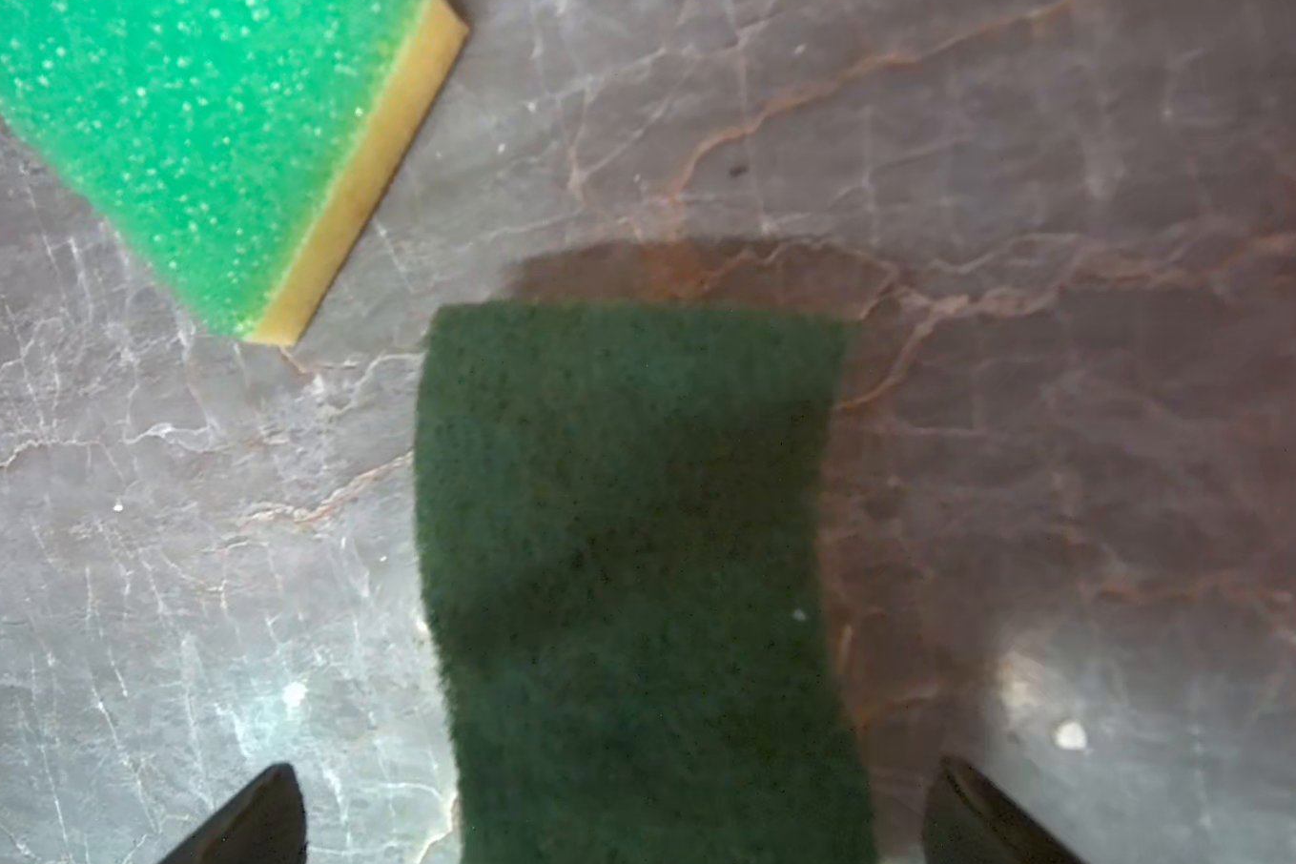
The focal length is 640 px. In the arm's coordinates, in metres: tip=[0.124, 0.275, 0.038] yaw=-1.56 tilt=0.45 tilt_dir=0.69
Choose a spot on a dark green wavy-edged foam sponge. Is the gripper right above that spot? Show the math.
Dark green wavy-edged foam sponge: pixel (665, 800)
Going straight down, the gripper lands at: (622, 777)
Error right in the image ≈ 0.007 m
Error up in the image ≈ -0.002 m
Image right, in the arm's axes = (cos(yaw), sin(yaw)) = (cos(-1.56), sin(-1.56)) = (0.011, -1.000)
Image up, in the arm's axes = (-sin(yaw), cos(yaw)) = (1.000, 0.011)
Move = error right · image right + error up · image up = 0.007 · (0.011, -1.000) + (-0.002) · (1.000, 0.011) = (-0.002, -0.007) m
New position = tip + move = (0.124, 0.275) + (-0.002, -0.007) = (0.122, 0.268) m
Length of the move = √((-0.002)² + (-0.007)²) = 0.007 m
Lined up (within 0.02 m)? 0.007 < 0.02, so yes
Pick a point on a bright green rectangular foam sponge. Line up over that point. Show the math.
Bright green rectangular foam sponge: pixel (195, 33)
Going straight down, the gripper lands at: (622, 777)
Error right in the image ≈ -0.077 m
Error up in the image ≈ 0.113 m
Image right, in the arm's axes = (cos(yaw), sin(yaw)) = (cos(-1.56), sin(-1.56)) = (0.011, -1.000)
Image up, in the arm's axes = (-sin(yaw), cos(yaw)) = (1.000, 0.011)
Move = error right · image right + error up · image up = -0.077 · (0.011, -1.000) + 0.113 · (1.000, 0.011) = (0.112, 0.078) m
New position = tip + move = (0.124, 0.275) + (0.112, 0.078) = (0.236, 0.353) m
Length of the move = √(0.112² + 0.078²) = 0.136 m
Lined up already (within 0.02 m)? 0.136 ≥ 0.02, so no
